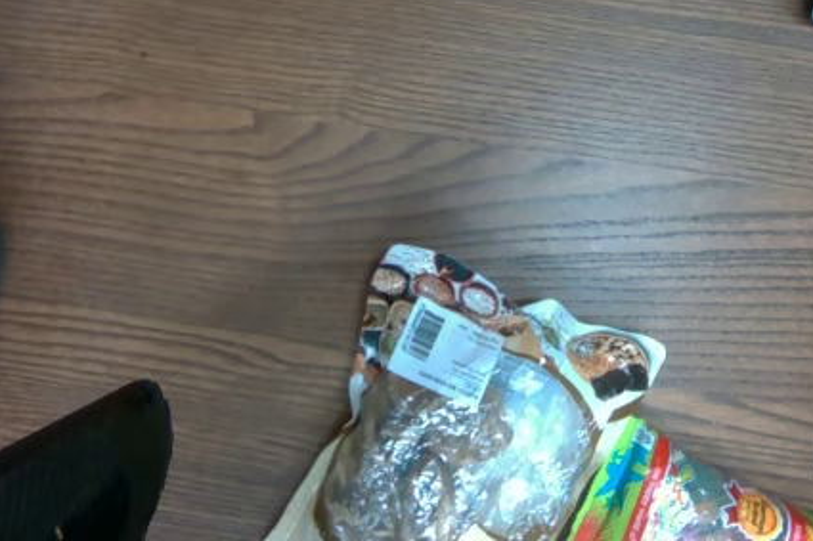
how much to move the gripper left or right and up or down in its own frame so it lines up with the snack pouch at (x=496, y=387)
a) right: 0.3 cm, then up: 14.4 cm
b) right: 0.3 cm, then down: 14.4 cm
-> b
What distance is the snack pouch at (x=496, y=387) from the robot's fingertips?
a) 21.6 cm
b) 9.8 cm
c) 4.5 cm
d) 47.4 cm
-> a
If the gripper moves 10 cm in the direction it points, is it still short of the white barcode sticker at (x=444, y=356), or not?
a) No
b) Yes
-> b
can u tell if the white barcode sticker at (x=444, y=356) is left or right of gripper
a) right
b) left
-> b
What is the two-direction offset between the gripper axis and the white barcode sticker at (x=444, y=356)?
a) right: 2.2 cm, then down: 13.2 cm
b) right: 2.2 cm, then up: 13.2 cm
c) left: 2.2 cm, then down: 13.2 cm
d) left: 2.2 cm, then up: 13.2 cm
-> c
